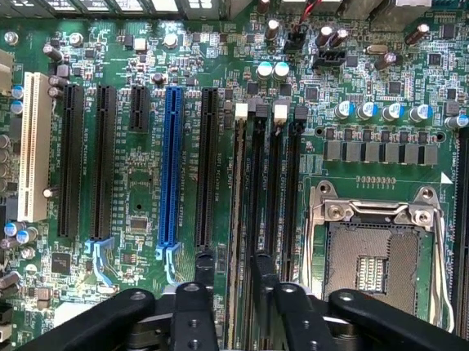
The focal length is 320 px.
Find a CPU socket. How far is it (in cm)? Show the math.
Location: (371, 259)
Endpoints: (304, 243), (443, 257)
Size in pixels = sqrt((443 - 304)**2 + (257 - 243)**2) = 140 px
Actual size ~ 7.4 cm
Distance = focal length * actual size / size in pixels = 320 * 7.4 / 140 = 16.9 cm
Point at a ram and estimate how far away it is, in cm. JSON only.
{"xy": [238, 219], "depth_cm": 18.4}
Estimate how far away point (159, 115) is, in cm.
19.1
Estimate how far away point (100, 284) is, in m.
0.193
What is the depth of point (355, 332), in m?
0.097
